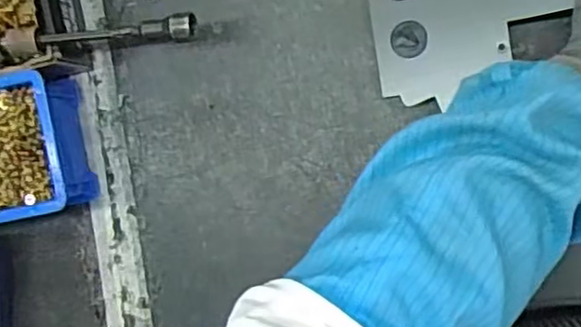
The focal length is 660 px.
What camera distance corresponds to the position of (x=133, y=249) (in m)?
0.496

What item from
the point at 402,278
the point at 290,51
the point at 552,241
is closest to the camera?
the point at 402,278

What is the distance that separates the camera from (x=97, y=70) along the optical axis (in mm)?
502

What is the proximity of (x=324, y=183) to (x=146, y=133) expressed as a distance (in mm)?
138

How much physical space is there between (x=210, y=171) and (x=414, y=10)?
18.3 centimetres

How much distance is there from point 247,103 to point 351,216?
0.580ft

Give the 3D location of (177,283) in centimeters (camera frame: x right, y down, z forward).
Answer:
(-8.3, 8.8, 49.0)

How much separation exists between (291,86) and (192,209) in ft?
0.376

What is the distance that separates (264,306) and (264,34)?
239mm

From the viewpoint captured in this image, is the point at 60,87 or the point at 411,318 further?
the point at 60,87

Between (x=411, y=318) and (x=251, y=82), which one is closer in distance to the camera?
(x=411, y=318)

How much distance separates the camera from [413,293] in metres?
0.286

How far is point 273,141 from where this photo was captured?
1.545ft

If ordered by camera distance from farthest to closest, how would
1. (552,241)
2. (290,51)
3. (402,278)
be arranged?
1. (290,51)
2. (552,241)
3. (402,278)

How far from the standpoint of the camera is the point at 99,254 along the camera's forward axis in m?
0.503

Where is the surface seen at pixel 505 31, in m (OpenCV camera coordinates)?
(0.135, -0.082, 0.406)

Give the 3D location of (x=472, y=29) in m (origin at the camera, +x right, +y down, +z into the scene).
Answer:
(0.116, -0.085, 0.412)

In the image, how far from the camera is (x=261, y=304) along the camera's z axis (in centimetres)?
29.5

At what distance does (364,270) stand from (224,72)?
235 mm

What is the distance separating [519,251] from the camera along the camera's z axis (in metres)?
0.310

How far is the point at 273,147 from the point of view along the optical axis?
1.545ft

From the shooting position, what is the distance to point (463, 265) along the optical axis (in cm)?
29.5

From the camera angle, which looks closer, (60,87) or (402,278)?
(402,278)
